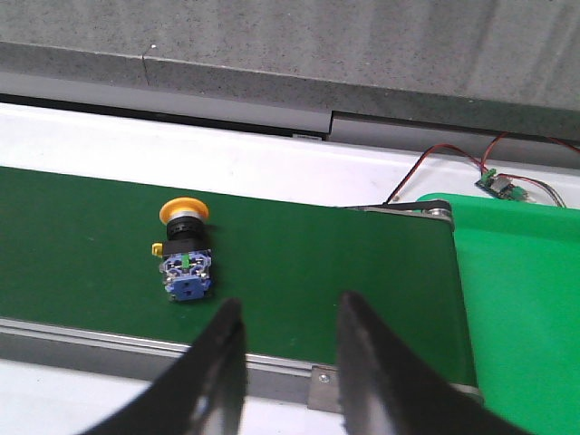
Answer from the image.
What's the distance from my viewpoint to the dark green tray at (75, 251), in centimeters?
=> 35.3 centimeters
